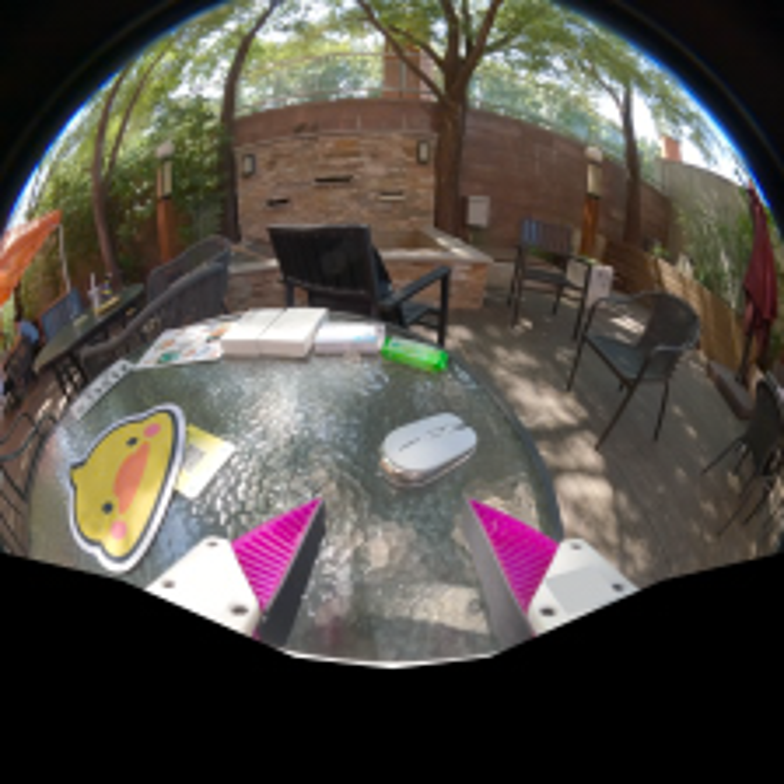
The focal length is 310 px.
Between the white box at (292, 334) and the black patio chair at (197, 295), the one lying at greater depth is the black patio chair.
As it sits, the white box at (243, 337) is 29 mm tall.
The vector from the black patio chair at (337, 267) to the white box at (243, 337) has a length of 566 mm.
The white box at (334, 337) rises 18 mm from the tabletop.
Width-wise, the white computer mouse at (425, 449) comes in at 57 mm.
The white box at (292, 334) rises 28 mm from the tabletop.
